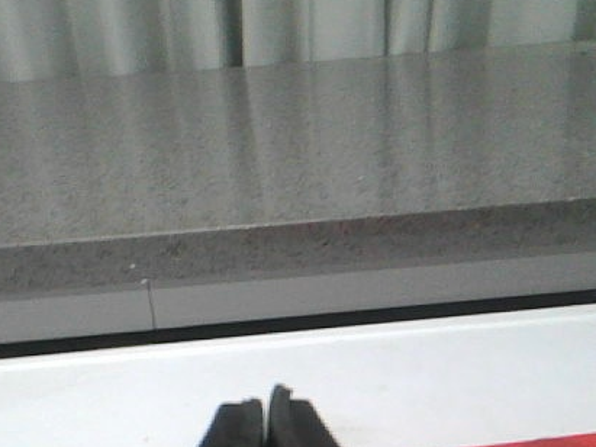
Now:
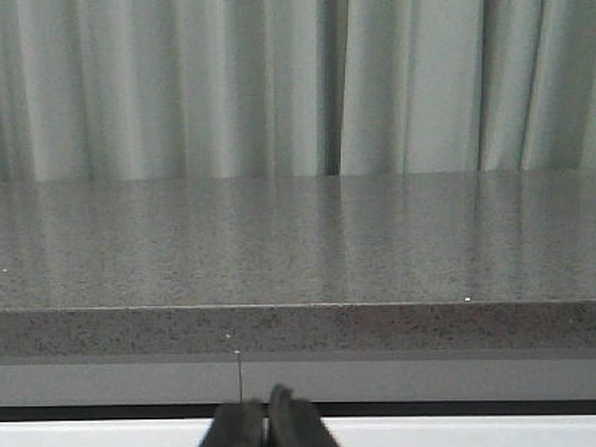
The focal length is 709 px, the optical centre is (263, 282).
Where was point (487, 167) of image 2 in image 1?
[394, 51]
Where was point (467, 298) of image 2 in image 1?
[376, 210]
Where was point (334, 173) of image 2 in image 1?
[237, 64]
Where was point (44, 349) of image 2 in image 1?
out of view
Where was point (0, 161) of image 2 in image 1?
out of view
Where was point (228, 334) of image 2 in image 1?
[133, 264]
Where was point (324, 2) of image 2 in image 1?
out of view
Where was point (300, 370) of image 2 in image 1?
[212, 294]
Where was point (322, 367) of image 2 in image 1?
[234, 289]
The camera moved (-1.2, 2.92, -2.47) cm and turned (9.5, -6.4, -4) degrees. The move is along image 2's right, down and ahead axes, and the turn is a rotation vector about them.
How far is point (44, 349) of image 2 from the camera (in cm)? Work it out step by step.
Match in image 1: out of view, so can't triangulate
Estimated depth ≈ 57.6 cm
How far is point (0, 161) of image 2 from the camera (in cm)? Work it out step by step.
Match in image 1: out of view, so can't triangulate
Estimated depth ≈ 114.9 cm
